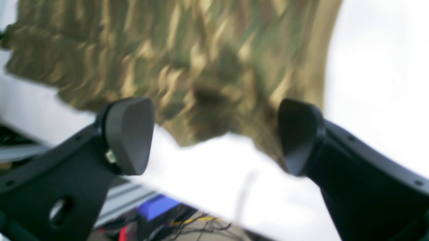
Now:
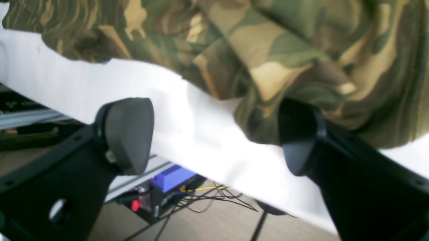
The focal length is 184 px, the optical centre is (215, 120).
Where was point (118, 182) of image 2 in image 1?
[107, 208]
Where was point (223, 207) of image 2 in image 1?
[213, 239]
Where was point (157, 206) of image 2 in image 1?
[144, 239]
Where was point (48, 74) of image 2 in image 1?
[54, 116]
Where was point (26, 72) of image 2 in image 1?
[33, 113]
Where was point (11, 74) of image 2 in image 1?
[18, 114]
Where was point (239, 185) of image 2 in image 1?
[199, 204]
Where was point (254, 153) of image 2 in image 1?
[207, 179]
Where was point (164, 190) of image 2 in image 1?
[148, 218]
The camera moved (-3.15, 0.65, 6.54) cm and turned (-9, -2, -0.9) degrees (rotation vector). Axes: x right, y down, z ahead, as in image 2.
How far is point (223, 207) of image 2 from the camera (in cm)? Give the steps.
In image 1: (213, 239)
Lens distortion: small
With the camera's turn undone = (213, 239) rotated by (9, 2, 0.9) degrees = (218, 202)
Shift in x = 218 - 223 = -5 px, too small to triangulate
Estimated depth ≈ 107.3 cm
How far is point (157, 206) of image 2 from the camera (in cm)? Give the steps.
In image 1: (144, 239)
Lens distortion: small
With the camera's turn undone = (144, 239) rotated by (9, 2, 0.9) degrees = (155, 199)
Shift in y = 199 - 206 = -7 px, too small to triangulate
Estimated depth ≈ 67.1 cm
